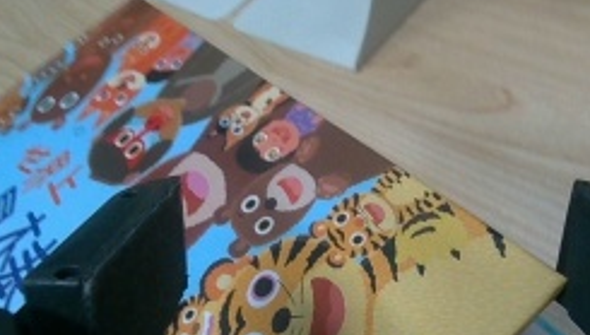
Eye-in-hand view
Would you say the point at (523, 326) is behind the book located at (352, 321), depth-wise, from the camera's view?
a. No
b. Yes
a
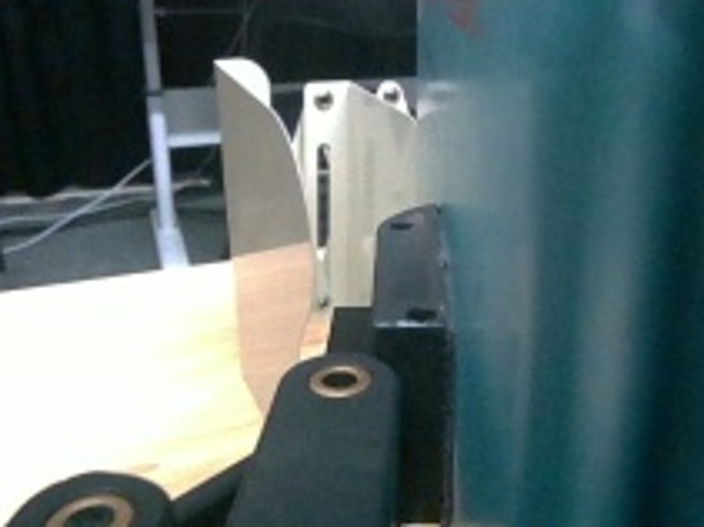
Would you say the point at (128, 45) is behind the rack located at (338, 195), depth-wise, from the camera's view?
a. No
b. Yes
b
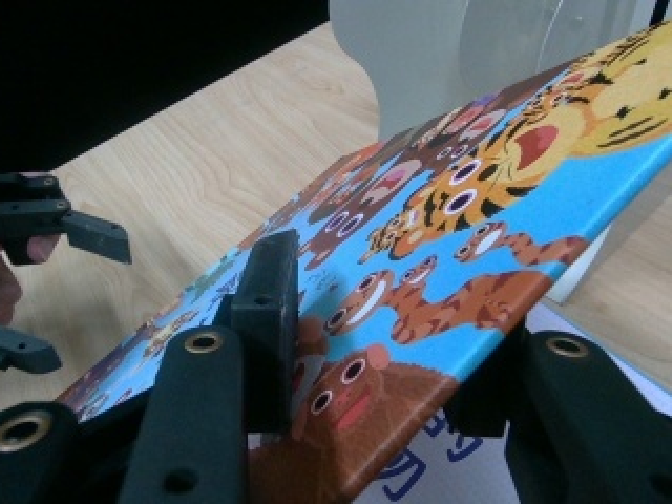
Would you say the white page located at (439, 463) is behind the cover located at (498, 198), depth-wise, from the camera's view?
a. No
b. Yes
b
